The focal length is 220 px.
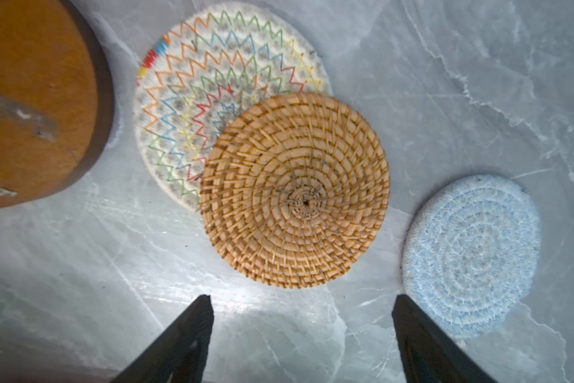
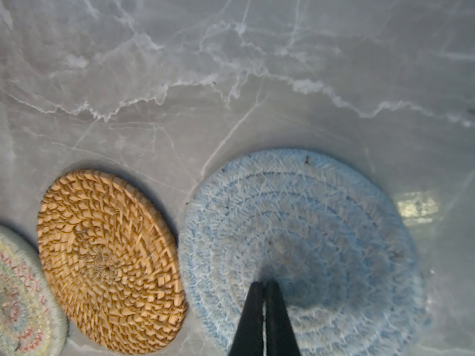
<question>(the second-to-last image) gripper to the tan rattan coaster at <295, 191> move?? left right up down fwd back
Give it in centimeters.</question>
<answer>I'd say 0.5 cm left, 2.8 cm up and 4.5 cm forward.</answer>
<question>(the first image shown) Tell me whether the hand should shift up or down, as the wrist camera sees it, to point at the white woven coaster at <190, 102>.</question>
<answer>It's up.</answer>
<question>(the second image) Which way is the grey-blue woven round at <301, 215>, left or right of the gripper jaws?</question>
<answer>From what I can see, right.</answer>
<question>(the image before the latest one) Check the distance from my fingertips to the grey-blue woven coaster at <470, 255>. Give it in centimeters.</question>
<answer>The grey-blue woven coaster at <470, 255> is 12.6 cm away.</answer>
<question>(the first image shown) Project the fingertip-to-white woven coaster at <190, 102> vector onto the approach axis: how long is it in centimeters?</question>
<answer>Approximately 5.8 cm.</answer>
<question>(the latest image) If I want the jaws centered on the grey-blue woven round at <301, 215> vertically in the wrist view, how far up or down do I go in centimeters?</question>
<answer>Looks like 3.2 cm up.</answer>
